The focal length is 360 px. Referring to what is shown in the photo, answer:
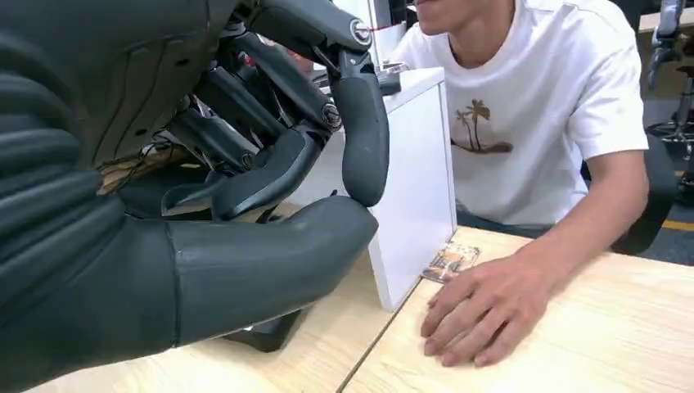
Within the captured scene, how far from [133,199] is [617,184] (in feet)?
2.806

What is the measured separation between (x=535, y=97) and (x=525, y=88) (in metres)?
0.024

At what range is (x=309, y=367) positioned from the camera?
390 mm

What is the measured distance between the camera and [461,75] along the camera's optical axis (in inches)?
25.29

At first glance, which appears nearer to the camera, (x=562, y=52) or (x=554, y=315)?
(x=554, y=315)

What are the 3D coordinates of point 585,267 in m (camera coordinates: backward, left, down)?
(-0.443, -0.302, 0.086)

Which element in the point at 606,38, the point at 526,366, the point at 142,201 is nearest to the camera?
the point at 526,366

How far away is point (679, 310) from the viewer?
0.365 metres

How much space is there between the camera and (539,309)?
0.374 meters

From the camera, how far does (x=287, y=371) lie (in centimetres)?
38.9

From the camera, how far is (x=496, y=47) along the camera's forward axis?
582mm

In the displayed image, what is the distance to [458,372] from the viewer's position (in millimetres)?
356

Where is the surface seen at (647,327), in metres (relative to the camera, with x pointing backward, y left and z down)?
(-0.355, -0.305, 0.129)

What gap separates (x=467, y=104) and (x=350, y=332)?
47.1 centimetres

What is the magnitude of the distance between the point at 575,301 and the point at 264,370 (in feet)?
1.182

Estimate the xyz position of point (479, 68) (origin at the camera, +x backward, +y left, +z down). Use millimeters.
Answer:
(-614, -234, -226)

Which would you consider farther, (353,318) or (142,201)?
(142,201)

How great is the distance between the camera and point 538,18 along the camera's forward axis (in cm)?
53.9

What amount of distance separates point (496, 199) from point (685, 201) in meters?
1.550

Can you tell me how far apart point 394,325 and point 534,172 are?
1.456ft

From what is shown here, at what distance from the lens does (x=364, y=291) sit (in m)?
0.482

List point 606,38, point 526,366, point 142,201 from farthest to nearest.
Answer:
point 142,201 > point 606,38 > point 526,366

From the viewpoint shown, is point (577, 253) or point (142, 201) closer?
point (577, 253)
